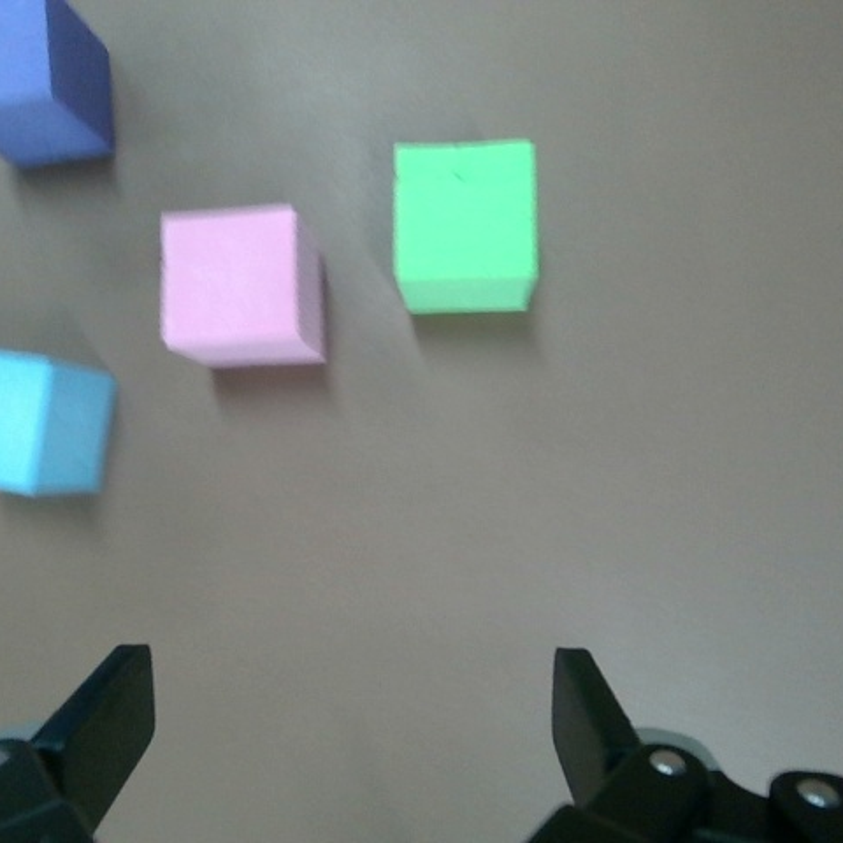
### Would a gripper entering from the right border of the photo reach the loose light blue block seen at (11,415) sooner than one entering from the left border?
No

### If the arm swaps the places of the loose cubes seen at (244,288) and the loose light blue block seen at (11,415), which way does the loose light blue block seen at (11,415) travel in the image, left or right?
Right

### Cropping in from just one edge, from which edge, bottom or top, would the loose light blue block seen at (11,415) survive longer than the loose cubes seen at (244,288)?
Top

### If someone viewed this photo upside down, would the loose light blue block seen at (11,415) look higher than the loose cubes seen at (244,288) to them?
Yes

